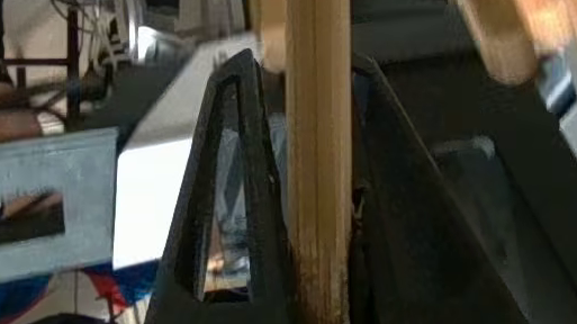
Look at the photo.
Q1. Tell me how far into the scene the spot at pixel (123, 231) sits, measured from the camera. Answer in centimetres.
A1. 43.5 centimetres

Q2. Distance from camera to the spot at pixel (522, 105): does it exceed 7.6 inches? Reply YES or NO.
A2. YES

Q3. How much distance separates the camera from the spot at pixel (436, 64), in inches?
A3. 16.9 inches

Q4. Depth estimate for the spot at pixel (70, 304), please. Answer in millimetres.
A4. 1527 millimetres

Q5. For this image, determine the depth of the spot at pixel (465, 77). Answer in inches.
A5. 16.9 inches

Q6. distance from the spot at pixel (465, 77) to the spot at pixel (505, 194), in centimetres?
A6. 7.1 centimetres

